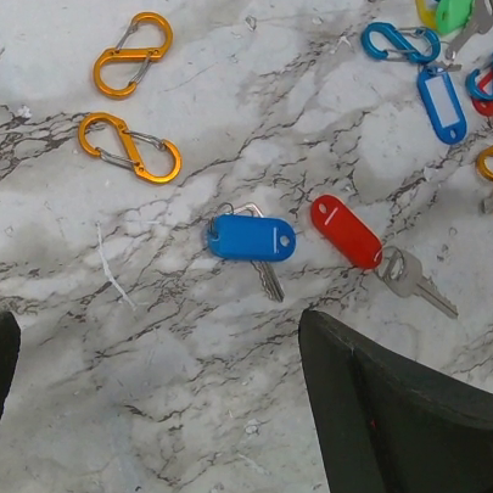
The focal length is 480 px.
Q: how far forward along the approach axis is the red-tagged key near (332,219) relative to the finger tips
In inches, please. Number only.
A: 3.8
Q: how far forward along the approach axis is the blue-tagged key near (239,237) relative to the finger tips
In inches, please. Number only.
A: 3.1
Q: how far forward along the approach axis is the green tag relative to the finger tips
In inches, please. Number only.
A: 8.5
Q: Say whether the arm needs to shift left or right to align with the green tag.
A: right
Q: what's the side-to-side gap from the fingers to the blue-tagged key near (239,237)
In inches, please. Number only. Use signs: + is right.
A: 1.4
Q: teleop check: sideways distance from claw to the red-tagged key near (332,219) (inches)? Number only. Positive means right.
A: 3.5
